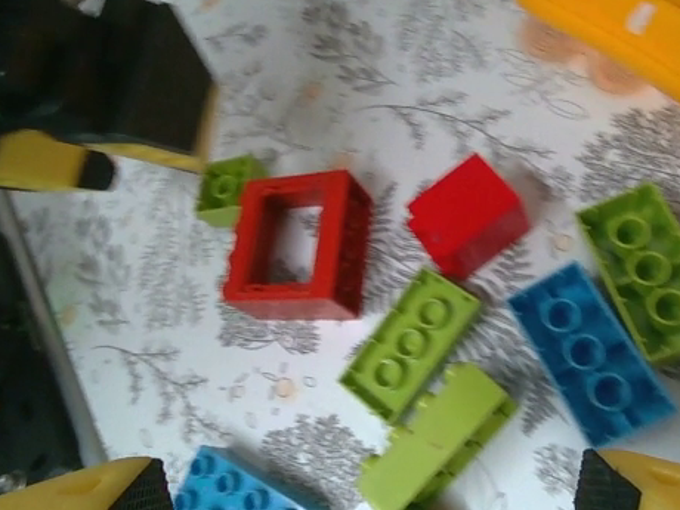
Operator: So how far is the lime brick @ x=655, y=271 from the blue brick @ x=590, y=352?
1: 2.7 cm
2: 3.9 cm
Robot: 2
Operator: which of the spot at x=324, y=494 and the blue brick @ x=590, y=352 does the camera see from farther away
1: the blue brick @ x=590, y=352
2: the spot at x=324, y=494
Robot: 2
Operator: What's the depth of the lime brick @ x=655, y=271 in this frame?
1: 6.0 cm
2: 11.2 cm
3: 3.3 cm
4: 20.7 cm
Robot: 4
Operator: How far off is the spot at x=73, y=126 from whoever took this picture?
1: 19.3 cm
2: 12.9 cm
Robot: 1
